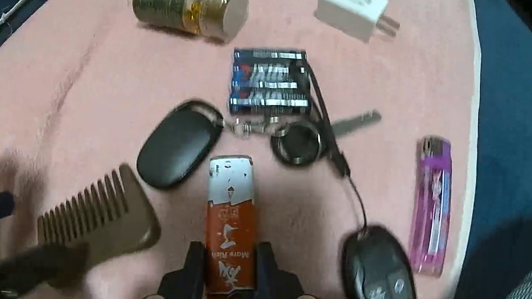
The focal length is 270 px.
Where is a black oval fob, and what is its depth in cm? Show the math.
Pixel: (179, 151)
Opposite edges: (145, 183), (212, 106)
Apparent size = sqrt((212 - 145)^2 + (183 - 106)^2) = 102 px
True size: about 5.7 cm
Depth = focal length * true size / apparent size = 270 * 5.7 / 102 = 15.1 cm
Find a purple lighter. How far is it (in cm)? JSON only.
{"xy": [431, 207], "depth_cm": 10.9}
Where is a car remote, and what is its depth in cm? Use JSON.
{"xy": [382, 276], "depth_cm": 10.1}
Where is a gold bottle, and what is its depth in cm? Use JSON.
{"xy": [187, 2], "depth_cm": 14.3}
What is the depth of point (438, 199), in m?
0.108
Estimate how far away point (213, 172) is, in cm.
12.4
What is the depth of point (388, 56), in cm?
14.4
